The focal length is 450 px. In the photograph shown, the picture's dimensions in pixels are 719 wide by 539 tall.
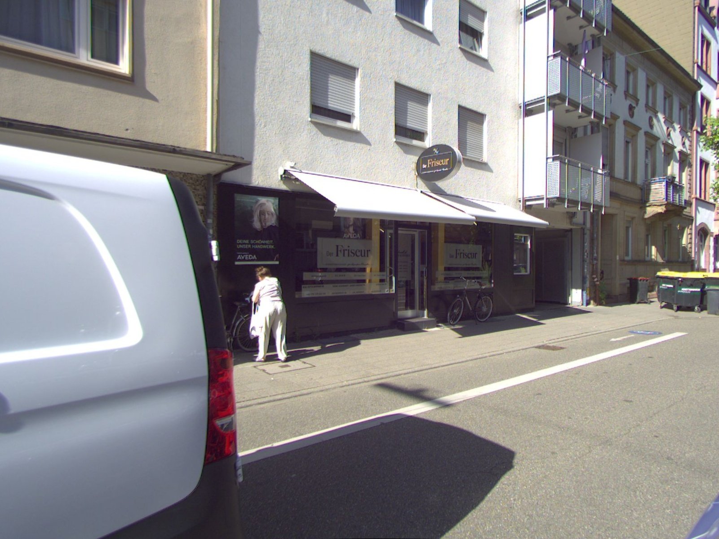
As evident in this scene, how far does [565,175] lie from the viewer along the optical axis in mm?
12237

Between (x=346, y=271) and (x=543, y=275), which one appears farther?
(x=543, y=275)

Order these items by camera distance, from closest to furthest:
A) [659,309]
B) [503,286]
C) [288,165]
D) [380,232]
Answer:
[288,165] < [380,232] < [503,286] < [659,309]

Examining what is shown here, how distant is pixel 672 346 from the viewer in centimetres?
836

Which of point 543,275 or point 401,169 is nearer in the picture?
point 401,169

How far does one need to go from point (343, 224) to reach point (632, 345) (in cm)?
628

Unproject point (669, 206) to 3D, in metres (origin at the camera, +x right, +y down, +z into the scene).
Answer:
(14.28, -2.79, 19.81)

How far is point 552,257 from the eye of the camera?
16.6 metres

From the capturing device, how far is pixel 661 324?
11.8 meters

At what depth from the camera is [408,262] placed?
11.0 meters

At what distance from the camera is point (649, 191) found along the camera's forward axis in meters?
18.8

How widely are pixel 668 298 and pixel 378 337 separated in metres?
12.7

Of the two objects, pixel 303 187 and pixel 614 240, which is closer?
pixel 303 187

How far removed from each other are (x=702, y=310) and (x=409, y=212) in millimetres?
13274

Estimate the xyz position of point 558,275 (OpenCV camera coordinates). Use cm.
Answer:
(754, 21, 1650)

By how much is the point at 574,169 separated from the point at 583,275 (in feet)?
16.1

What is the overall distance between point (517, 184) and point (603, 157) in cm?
583

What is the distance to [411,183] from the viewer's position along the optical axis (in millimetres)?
10445

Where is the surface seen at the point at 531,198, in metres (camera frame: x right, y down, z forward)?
(5.15, -2.04, 13.05)

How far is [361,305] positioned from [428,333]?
160 centimetres

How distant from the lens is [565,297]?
16217mm

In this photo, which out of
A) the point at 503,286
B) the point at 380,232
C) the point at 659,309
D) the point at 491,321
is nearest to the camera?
the point at 380,232

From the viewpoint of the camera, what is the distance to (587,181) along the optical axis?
12932mm
